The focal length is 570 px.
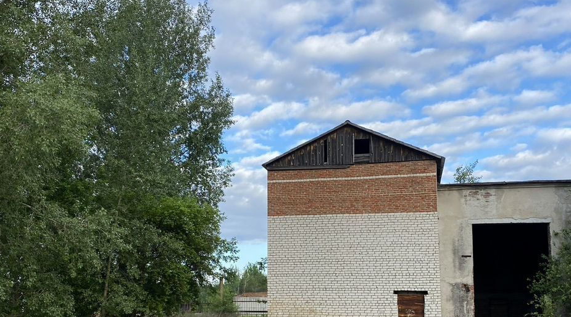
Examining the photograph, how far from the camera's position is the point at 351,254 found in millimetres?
17963

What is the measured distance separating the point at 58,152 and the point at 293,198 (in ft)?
24.5

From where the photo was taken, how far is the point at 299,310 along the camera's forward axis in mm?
18050

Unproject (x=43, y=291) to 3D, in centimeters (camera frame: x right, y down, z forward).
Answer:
(-673, 369, 1552)

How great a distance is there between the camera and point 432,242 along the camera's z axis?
687 inches

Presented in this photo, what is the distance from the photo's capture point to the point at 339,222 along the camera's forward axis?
18.2 m

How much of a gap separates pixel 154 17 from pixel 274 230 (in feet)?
44.3

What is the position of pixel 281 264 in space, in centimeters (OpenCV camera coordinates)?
(-14, 346, 1845)

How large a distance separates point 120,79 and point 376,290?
1348 cm

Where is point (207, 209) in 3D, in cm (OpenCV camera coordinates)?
(-303, 196, 2177)

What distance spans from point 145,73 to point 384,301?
1290cm

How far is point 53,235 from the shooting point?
14.7 m

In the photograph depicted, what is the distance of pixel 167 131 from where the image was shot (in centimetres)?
2218

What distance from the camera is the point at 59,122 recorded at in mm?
13305

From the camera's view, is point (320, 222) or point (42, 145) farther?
point (320, 222)

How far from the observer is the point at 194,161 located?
2704cm

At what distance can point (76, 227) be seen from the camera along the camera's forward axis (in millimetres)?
14489

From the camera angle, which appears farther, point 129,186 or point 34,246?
point 129,186

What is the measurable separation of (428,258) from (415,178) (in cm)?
248

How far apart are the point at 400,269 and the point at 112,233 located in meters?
8.67
